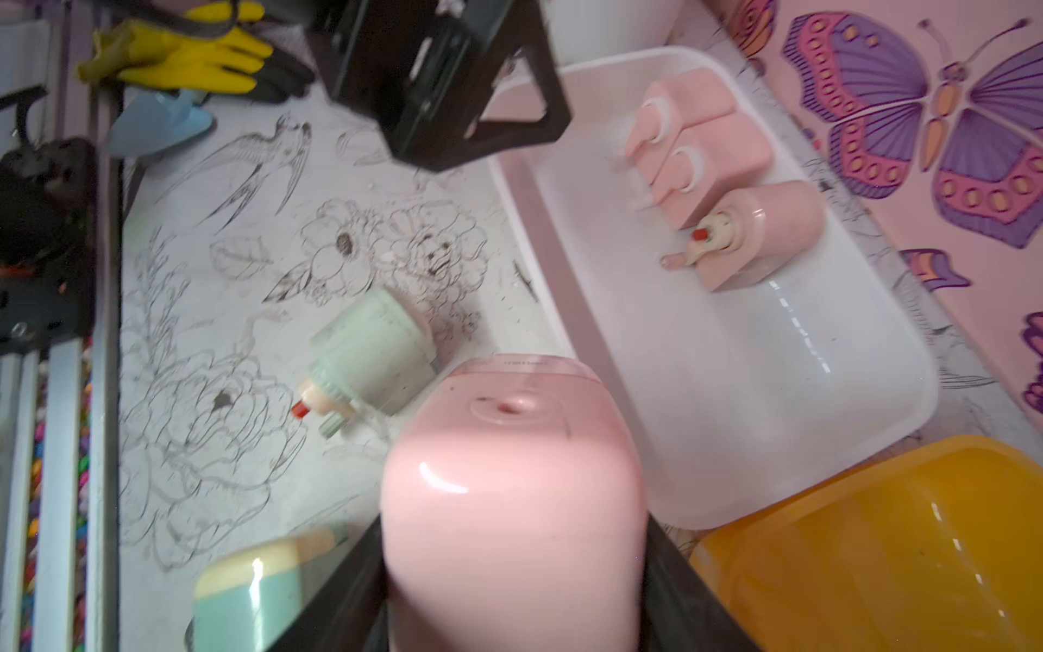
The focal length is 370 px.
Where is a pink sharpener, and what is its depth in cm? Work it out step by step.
Location: (508, 496)
Edge pixels: (381, 502), (645, 502)
Size in pixels = 645 − 381 = 264 px
Physical size ≈ 5.0 cm
Depth = focal length × physical size ÷ size in pixels = 370 × 5.0 ÷ 264 = 7.0 cm
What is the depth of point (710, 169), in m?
0.31
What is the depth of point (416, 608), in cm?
6.9
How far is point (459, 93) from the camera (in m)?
0.12
